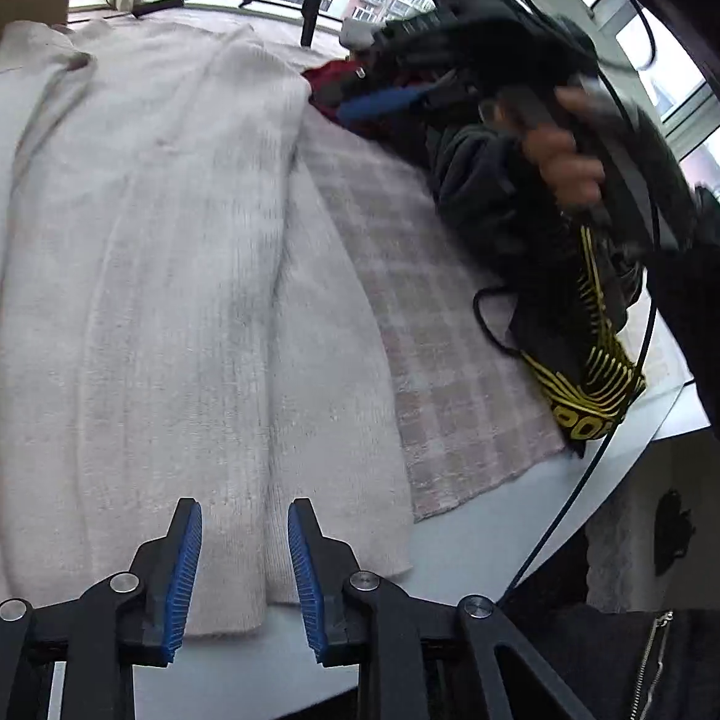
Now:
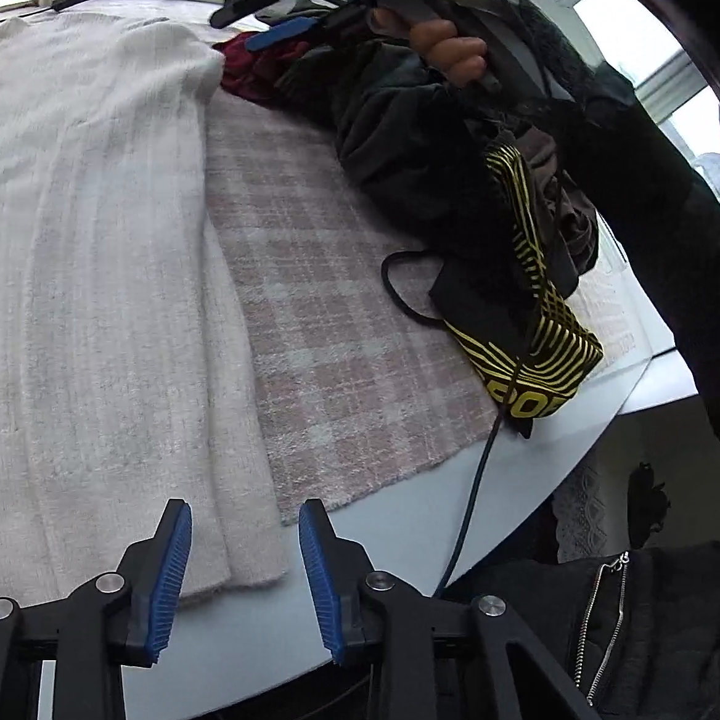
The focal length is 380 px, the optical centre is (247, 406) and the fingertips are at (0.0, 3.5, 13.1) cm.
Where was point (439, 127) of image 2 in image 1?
[523, 176]
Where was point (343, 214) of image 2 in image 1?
[439, 249]
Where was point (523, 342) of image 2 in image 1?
[581, 372]
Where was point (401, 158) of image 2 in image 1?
[492, 203]
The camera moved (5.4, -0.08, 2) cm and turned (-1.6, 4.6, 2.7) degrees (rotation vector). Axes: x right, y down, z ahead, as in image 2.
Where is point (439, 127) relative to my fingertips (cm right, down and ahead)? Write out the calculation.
Same point in image 1: (523, 176)
Lens distortion: too large to triangulate
Estimated depth ≈ 17.8 cm
Right of the camera ≈ 12.9 cm
Down from the camera ≈ -18.8 cm
Offset = (right, down, depth) - fingertips = (12.9, -18.8, 17.8) - (0.0, 3.5, 13.1) = (12.9, -22.3, 4.7) cm
Would the fingertips close on that exact spot? no
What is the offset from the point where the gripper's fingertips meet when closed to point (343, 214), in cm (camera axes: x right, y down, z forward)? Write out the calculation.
Same point in image 1: (439, 249)
Lens distortion: too large to triangulate
Estimated depth ≈ 22.3 cm
Right of the camera ≈ 6.4 cm
Down from the camera ≈ -12.8 cm
Offset = (right, down, depth) - fingertips = (6.4, -12.8, 22.3) - (0.0, 3.5, 13.1) = (6.4, -16.3, 9.2) cm
Would the fingertips close on that exact spot? no
